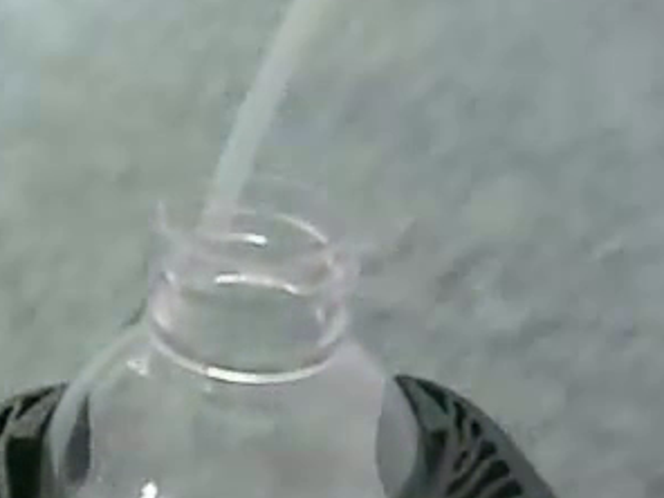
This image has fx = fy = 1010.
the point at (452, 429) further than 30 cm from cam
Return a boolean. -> False
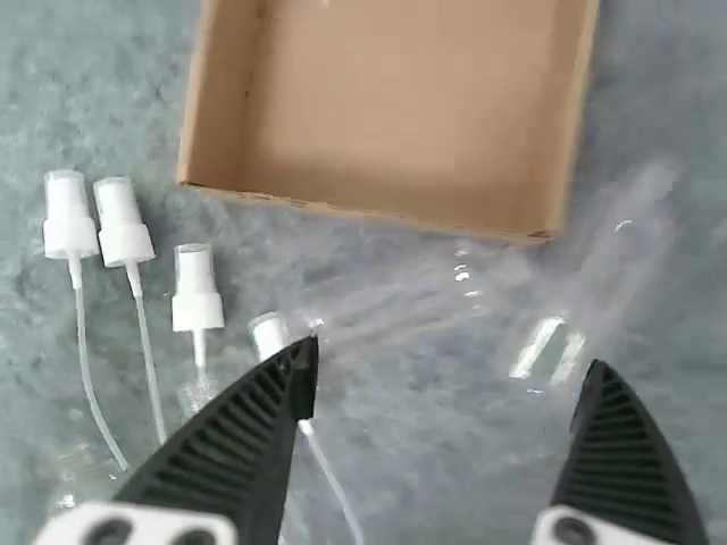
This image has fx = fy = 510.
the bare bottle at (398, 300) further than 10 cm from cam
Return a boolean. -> True
